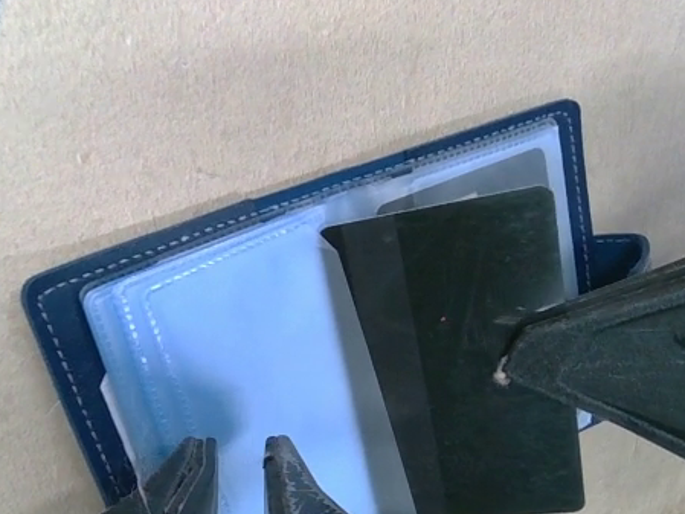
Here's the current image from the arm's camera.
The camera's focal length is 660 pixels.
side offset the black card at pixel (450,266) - 2 in right
